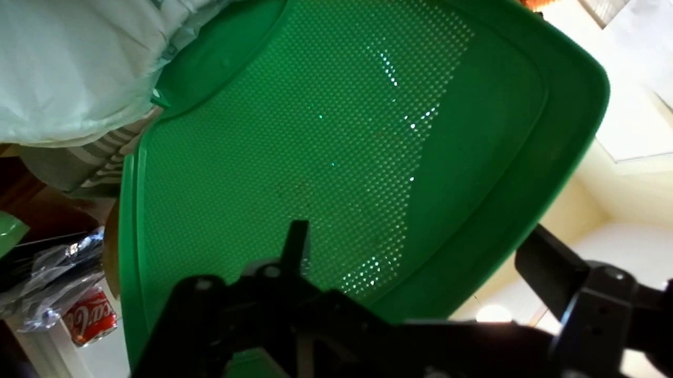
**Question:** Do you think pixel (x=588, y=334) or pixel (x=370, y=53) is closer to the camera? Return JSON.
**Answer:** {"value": "pixel (x=588, y=334)"}

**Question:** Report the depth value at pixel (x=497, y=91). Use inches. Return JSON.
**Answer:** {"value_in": 7.8}

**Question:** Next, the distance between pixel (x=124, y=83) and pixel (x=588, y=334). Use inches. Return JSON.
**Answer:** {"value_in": 10.6}

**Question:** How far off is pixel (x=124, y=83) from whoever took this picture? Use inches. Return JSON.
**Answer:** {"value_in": 9.7}

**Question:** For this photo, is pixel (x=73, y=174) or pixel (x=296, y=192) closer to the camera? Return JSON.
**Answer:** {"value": "pixel (x=296, y=192)"}

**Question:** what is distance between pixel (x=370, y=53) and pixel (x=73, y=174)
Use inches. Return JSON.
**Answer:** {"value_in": 13.4}

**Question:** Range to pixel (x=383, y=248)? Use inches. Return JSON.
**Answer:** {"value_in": 8.1}

